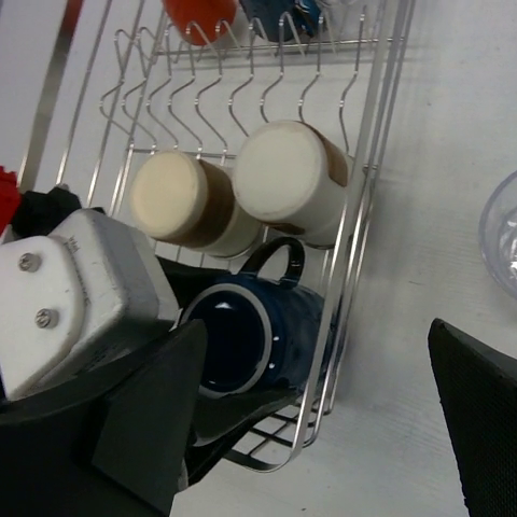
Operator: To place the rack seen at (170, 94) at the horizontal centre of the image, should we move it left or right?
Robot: right
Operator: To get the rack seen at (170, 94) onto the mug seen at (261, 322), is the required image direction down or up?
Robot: down
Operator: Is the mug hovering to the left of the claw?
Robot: yep
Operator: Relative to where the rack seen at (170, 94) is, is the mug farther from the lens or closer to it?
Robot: closer
